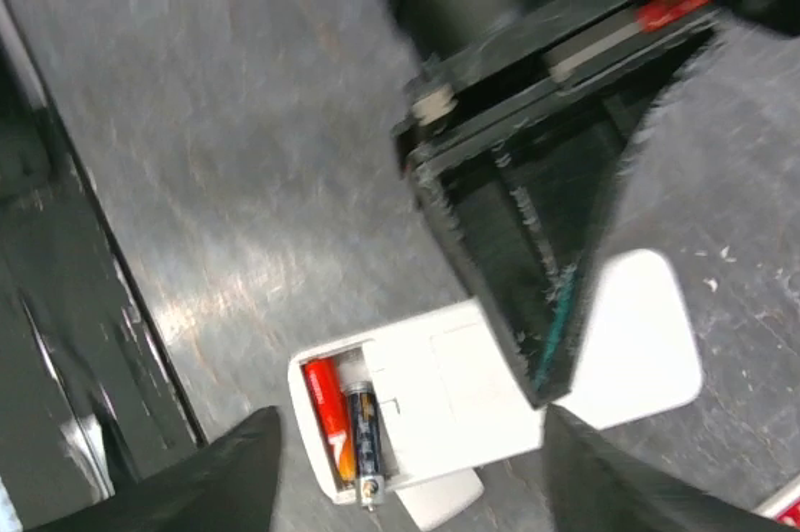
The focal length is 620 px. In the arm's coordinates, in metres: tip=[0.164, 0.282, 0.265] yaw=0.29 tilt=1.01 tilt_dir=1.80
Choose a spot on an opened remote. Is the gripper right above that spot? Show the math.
Opened remote: at (487, 390)
Where the gripper would land: (397, 420)
Error right in the picture: about 0.029 m
Error up in the picture: about 0.009 m
Picture right, in the arm's axes = (cos(yaw), sin(yaw)) = (cos(0.29), sin(0.29)) = (0.958, 0.286)
Picture up, in the arm's axes = (-sin(yaw), cos(yaw)) = (-0.286, 0.958)
Move = error right * picture right + error up * picture up = 0.029 * (0.958, 0.286) + 0.009 * (-0.286, 0.958) = (0.025, 0.017) m
Target = tip + move = (0.164, 0.282) + (0.025, 0.017) = (0.189, 0.299) m
Length of the move = sqrt(0.025^2 + 0.017^2) = 0.030 m
Lined up (within 0.02 m)? 0.030 >= 0.02, so no
